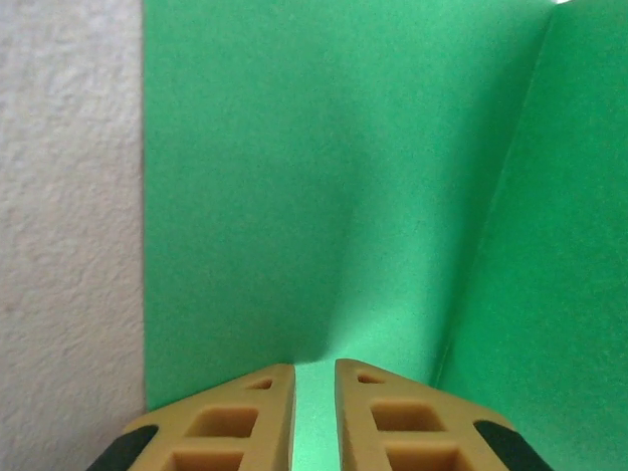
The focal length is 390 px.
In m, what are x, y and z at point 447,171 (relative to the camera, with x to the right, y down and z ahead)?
(0.029, -0.014, 0.087)

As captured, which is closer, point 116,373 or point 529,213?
point 116,373

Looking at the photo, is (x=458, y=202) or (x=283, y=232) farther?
(x=458, y=202)

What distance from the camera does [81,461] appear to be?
6.6 cm

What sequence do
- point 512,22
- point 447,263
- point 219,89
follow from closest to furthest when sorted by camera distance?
point 219,89, point 512,22, point 447,263

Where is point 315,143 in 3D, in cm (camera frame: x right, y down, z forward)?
(0.0, -1.5, 6.5)

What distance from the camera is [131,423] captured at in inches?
2.56

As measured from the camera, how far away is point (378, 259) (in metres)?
0.088

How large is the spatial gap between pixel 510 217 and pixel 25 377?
97mm

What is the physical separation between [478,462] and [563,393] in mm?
35

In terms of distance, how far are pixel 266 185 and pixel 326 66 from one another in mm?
20

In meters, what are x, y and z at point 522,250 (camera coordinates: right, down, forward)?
(0.047, 0.003, 0.087)

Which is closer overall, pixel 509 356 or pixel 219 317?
pixel 219 317

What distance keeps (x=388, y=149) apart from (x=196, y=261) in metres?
0.041

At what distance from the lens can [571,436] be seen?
7.6 cm

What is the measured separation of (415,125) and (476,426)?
0.054m

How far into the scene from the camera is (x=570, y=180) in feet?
0.248

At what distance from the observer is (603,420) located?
0.070 m

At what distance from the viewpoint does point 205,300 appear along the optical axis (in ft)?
0.216

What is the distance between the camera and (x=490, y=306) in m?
0.097

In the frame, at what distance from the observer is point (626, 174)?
0.066 m

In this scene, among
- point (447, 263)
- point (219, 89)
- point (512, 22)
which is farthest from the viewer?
point (447, 263)

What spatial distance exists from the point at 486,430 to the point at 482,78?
0.215 ft
